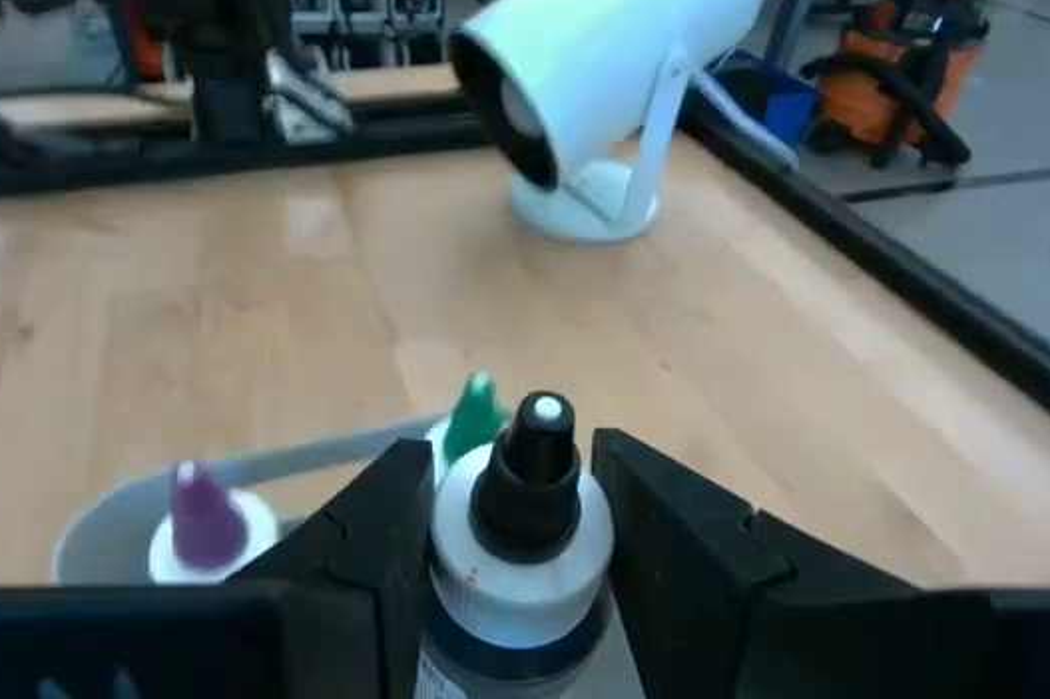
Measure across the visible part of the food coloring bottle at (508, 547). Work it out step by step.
Real size ≈ 2.4 cm
Edges: (433, 540), (610, 557)
Size in the image = √((610 - 433)² + (557 - 540)²) = 178 px
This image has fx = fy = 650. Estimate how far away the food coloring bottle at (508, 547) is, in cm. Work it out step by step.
Depth = focal length · real size / size in the image = 650 · 2.4 / 178 = 8.8 cm
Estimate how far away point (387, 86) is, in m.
0.585
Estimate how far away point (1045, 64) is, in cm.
307.6
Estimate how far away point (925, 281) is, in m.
0.373
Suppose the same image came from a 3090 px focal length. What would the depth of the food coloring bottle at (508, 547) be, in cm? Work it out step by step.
Depth = focal length · real size / size in the image = 3090 · 2.4 / 178 = 41.7 cm
